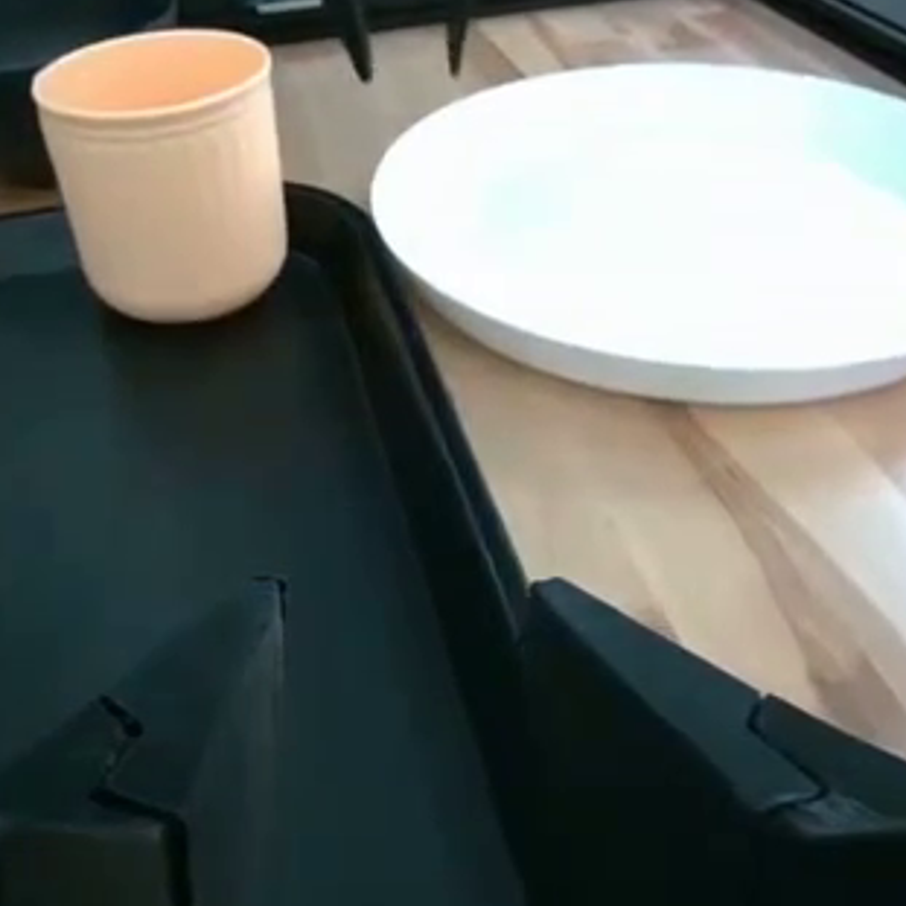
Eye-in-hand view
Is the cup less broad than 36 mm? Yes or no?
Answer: no
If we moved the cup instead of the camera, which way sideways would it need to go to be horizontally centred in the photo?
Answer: right
